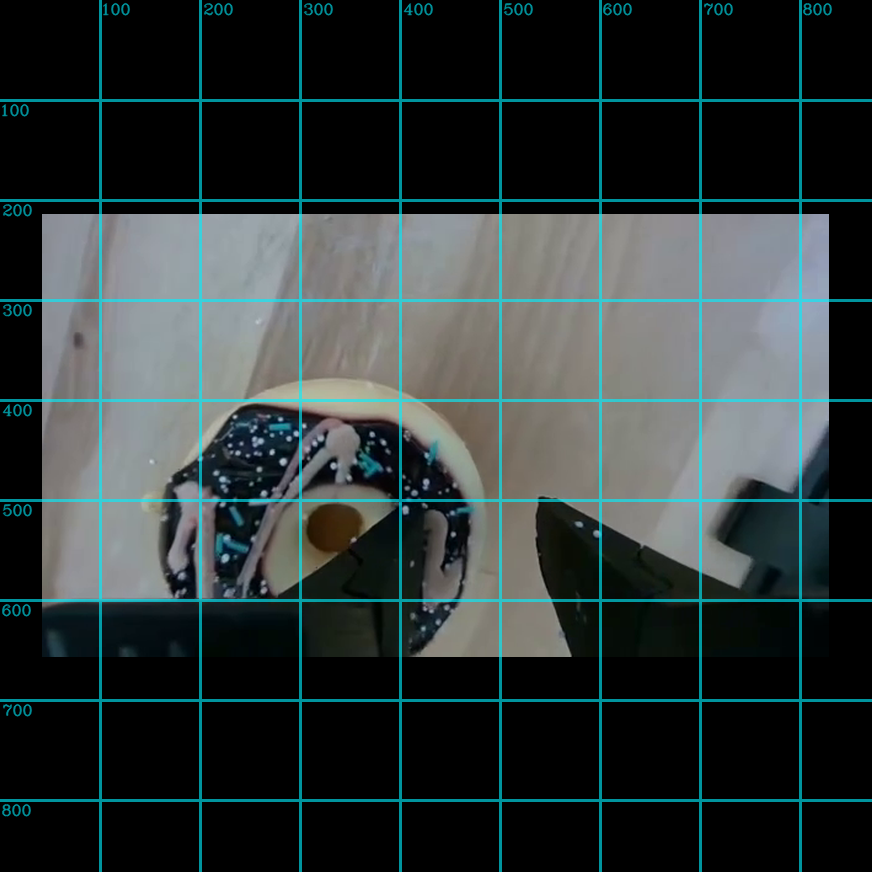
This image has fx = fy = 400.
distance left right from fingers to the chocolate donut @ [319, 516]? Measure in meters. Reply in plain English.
Something like 0.040 metres to the left.

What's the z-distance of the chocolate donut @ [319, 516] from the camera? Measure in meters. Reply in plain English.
I'd estimate 0.099 metres.

